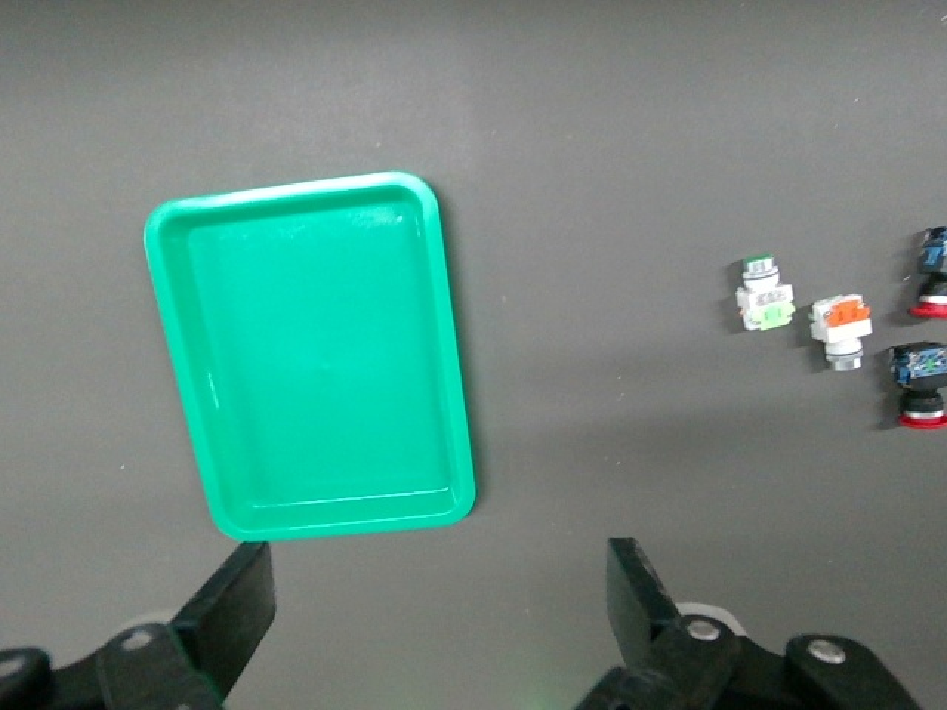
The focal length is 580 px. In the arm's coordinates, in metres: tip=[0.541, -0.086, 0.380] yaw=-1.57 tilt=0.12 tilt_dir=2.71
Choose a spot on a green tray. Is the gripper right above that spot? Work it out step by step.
Green tray: pixel (304, 295)
Going straight down, the gripper lands at: (487, 346)
Gap right in the picture ≈ -0.172 m
Gap up in the picture ≈ 0.052 m
Picture right, in the arm's axes = (cos(yaw), sin(yaw)) = (cos(-1.57), sin(-1.57)) = (0.001, -1.000)
Picture up, in the arm's axes = (-sin(yaw), cos(yaw)) = (1.000, 0.001)
Move = gap right × picture right + gap up × picture up = -0.172 × (0.001, -1.000) + 0.052 × (1.000, 0.001) = (0.052, 0.172) m
New position = tip + move = (0.541, -0.086) + (0.052, 0.172) = (0.593, 0.086) m
Length of the move = √(0.052² + 0.172²) = 0.180 m
Lined up (within 0.02 m)? 0.180 ≥ 0.02, so no
